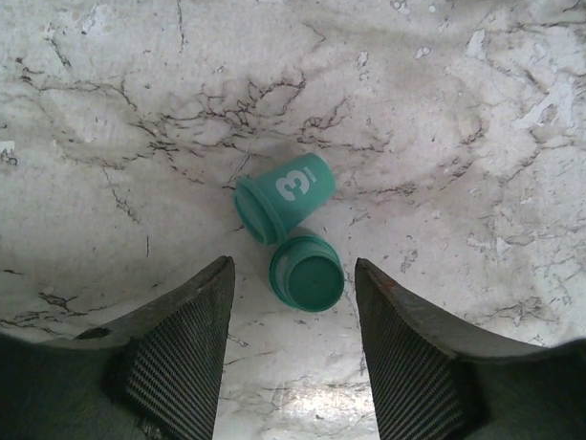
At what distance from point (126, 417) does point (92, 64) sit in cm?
18.6

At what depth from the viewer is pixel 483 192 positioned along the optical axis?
0.664ft

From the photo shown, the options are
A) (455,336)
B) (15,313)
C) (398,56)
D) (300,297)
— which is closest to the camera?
(455,336)

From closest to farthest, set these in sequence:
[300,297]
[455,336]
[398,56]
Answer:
[455,336]
[300,297]
[398,56]

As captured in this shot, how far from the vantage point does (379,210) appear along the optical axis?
0.648 ft

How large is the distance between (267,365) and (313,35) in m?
0.175

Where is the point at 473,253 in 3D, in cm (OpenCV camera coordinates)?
(9.7, 1.8, 20.0)

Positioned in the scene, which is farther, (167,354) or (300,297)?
(300,297)

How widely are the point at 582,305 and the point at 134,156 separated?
253mm

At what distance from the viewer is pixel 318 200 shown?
17.3cm

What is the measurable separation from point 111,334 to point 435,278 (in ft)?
0.543

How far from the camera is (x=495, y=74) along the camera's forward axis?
0.682 ft

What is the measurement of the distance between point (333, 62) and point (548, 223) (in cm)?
14.8

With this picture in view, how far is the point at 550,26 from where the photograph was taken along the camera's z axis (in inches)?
8.36

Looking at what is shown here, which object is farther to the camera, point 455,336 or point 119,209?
point 119,209

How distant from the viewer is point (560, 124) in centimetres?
20.8

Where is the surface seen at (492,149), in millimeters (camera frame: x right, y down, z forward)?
(111, -39, 205)

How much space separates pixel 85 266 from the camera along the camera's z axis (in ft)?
0.606

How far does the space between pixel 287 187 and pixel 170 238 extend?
0.068 meters

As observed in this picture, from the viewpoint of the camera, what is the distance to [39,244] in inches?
7.24

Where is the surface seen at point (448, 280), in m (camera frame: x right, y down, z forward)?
(0.083, 0.032, 0.198)

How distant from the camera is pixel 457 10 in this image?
209 millimetres
